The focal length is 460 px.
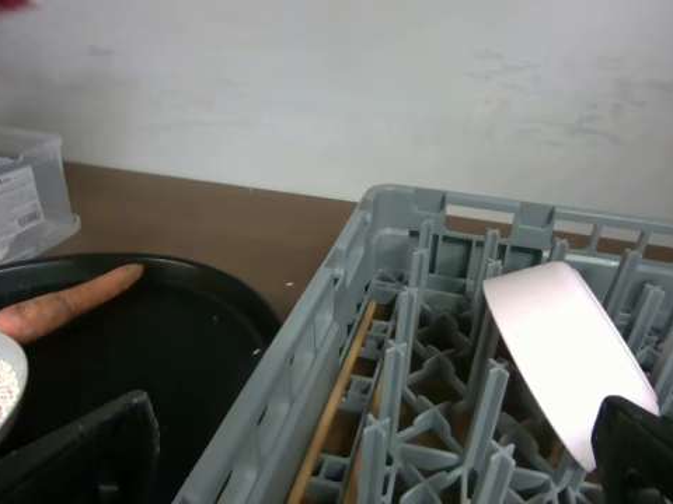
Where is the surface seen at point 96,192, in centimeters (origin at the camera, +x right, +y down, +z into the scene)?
(-33.1, -8.3, 65.2)

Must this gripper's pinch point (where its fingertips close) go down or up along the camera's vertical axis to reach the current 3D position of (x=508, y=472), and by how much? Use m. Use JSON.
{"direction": "down", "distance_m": 0.056}

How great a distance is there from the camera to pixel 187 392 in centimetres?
33.0

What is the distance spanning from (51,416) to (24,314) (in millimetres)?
94

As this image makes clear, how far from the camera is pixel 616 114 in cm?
50.9

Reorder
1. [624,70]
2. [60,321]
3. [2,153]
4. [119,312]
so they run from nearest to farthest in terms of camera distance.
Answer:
[60,321] → [119,312] → [624,70] → [2,153]

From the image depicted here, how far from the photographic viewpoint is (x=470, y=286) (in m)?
0.422

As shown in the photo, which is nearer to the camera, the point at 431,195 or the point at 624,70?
the point at 431,195

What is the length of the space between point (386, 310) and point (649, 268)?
233mm

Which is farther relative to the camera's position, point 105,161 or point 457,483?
point 105,161

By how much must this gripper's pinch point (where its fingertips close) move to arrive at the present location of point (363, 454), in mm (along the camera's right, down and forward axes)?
(5, 53, 100)

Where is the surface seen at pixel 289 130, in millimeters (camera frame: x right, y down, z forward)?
(-63, -167, 631)

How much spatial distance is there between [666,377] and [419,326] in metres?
0.180

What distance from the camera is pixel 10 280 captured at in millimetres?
436

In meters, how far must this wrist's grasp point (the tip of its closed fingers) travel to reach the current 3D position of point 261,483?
0.139

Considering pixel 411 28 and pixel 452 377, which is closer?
pixel 452 377

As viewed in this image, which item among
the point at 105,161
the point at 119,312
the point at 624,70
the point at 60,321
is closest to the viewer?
the point at 60,321

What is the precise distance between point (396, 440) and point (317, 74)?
0.471 meters

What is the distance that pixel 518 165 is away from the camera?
0.567 metres

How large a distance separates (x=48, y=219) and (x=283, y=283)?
0.880 ft

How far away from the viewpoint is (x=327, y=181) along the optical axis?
0.649 m

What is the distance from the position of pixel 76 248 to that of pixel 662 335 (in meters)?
0.588

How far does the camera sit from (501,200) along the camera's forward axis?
1.334ft

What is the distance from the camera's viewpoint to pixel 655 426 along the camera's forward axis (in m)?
0.073

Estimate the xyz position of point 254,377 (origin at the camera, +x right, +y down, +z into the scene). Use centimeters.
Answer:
(-3.6, 5.7, 20.9)

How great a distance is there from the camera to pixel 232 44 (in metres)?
0.600

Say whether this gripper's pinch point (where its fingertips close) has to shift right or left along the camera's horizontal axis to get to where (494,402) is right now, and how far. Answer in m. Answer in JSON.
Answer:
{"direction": "right", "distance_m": 0.075}
